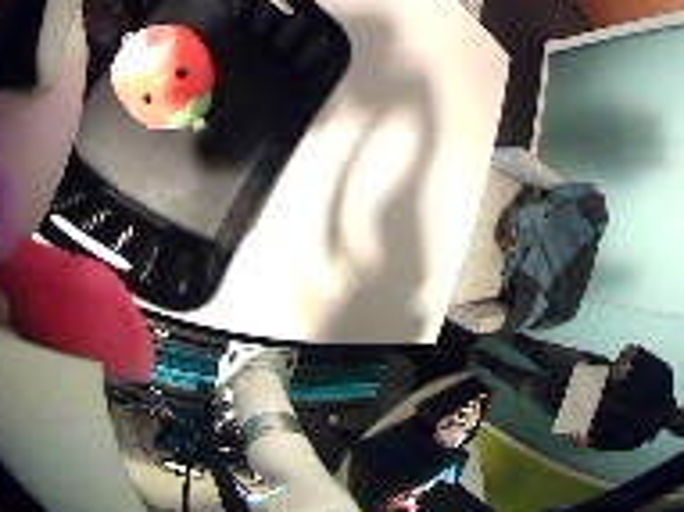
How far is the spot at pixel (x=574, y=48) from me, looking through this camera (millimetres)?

1419 mm.

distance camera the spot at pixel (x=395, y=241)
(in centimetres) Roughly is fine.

52 cm.

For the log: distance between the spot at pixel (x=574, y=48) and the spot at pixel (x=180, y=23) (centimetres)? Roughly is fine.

315 cm.

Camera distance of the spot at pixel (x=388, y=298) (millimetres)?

550 mm.

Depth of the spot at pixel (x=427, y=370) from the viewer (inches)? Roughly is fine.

73 in.

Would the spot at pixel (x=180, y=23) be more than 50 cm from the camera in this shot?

No.

